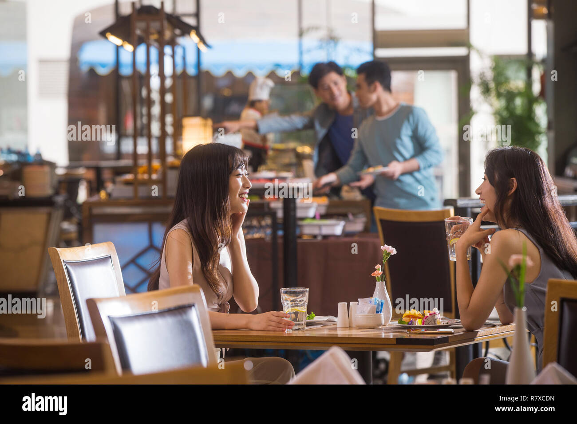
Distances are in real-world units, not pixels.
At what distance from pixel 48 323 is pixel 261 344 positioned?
13.9ft

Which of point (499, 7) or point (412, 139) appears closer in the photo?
point (412, 139)

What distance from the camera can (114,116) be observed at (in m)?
9.99

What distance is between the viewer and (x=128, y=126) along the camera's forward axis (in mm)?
9977

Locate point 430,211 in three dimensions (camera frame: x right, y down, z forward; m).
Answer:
(0.73, 0.00, 3.65)

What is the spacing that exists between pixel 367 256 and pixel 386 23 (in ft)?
18.0

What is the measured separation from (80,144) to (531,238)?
8731 millimetres

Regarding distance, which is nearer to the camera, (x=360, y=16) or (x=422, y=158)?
(x=422, y=158)

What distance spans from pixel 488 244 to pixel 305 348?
0.74 meters

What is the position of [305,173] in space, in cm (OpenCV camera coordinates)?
(14, -32, 585)

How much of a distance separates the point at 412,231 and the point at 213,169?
1522 mm

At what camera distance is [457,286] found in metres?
2.29

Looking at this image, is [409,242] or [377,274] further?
[409,242]

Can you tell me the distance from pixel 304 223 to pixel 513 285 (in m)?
2.96

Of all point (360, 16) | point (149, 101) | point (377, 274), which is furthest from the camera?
point (360, 16)

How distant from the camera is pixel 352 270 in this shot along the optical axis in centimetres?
439

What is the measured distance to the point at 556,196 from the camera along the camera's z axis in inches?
94.0

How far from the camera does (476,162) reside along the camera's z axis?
8.85m

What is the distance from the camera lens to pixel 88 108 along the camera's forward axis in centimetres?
1005

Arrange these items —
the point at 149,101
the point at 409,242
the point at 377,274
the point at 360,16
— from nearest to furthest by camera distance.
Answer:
the point at 377,274 → the point at 409,242 → the point at 149,101 → the point at 360,16

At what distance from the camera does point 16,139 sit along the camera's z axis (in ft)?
33.1

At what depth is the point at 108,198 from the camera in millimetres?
5559
